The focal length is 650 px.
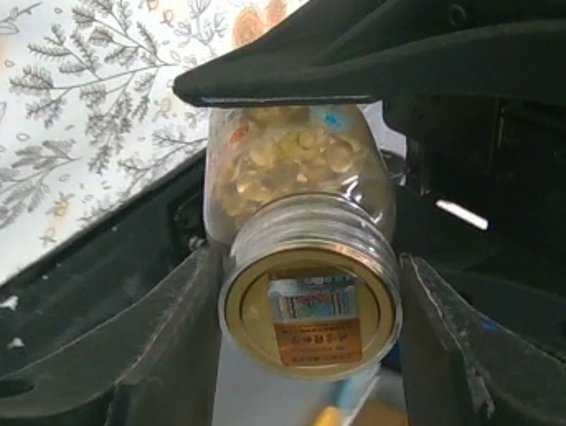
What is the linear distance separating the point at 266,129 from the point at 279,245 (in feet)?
0.147

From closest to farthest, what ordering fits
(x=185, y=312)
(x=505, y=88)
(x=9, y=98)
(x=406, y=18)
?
(x=185, y=312) → (x=505, y=88) → (x=406, y=18) → (x=9, y=98)

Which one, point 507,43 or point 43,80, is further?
point 43,80

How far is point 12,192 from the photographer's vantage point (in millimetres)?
324

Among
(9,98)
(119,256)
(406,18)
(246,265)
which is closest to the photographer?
(246,265)

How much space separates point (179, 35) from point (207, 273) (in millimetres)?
299

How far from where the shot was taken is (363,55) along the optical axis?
0.574 ft

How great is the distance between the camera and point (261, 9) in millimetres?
472

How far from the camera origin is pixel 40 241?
34.8 cm

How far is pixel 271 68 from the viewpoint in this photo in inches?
6.71

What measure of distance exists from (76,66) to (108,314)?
0.159m

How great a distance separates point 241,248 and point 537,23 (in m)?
0.087

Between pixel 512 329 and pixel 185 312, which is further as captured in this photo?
pixel 512 329

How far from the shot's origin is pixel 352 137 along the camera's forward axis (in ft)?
0.541

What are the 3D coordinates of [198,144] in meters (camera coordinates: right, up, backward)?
(-0.057, 0.047, -0.449)

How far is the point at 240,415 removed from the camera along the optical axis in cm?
6.3

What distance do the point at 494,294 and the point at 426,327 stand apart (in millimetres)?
89

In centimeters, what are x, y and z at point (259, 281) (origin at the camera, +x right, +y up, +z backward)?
(-0.4, -1.3, -12.2)

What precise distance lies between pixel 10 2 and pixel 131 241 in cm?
16.8

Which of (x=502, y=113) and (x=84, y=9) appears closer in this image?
(x=502, y=113)

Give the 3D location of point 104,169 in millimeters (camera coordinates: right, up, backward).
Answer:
(-102, 25, -376)

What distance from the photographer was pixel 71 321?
389mm

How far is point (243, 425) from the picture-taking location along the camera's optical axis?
0.218 feet
